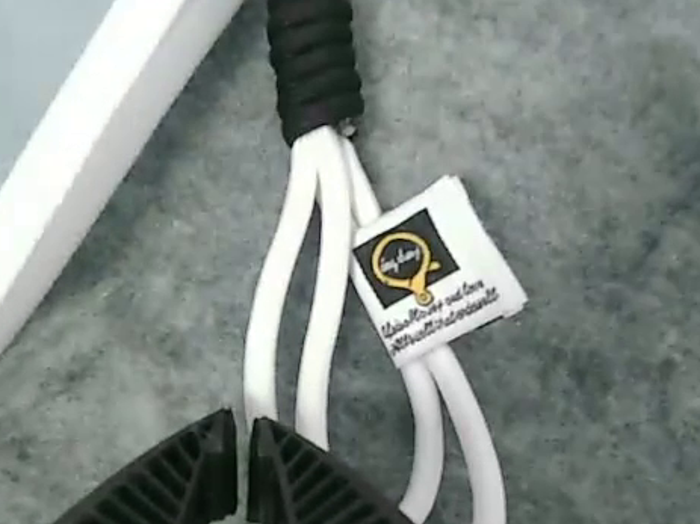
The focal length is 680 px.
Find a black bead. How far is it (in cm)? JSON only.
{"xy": [313, 56], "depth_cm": 15.2}
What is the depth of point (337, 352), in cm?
16.8
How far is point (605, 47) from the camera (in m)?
0.156
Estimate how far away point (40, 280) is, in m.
0.155
